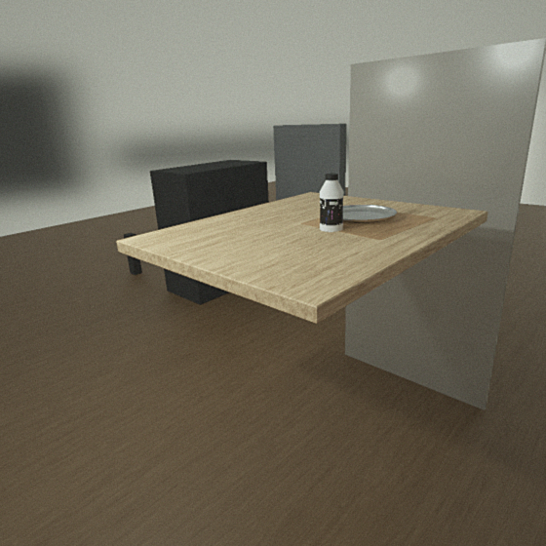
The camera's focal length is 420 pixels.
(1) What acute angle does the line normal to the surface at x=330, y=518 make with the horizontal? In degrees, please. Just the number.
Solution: 90
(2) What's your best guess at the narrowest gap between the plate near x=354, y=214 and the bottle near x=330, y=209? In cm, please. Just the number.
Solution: 1.5
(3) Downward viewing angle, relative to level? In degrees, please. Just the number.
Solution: 21
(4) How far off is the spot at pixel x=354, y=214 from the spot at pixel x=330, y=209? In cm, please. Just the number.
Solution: 19.1
